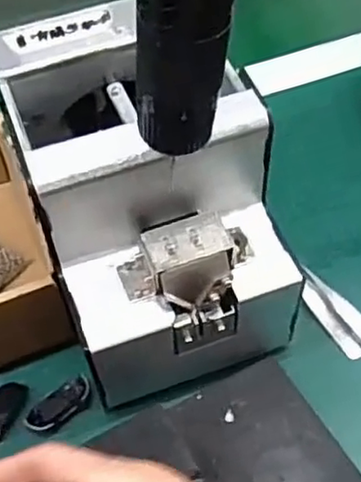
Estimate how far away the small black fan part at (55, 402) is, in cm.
39.4
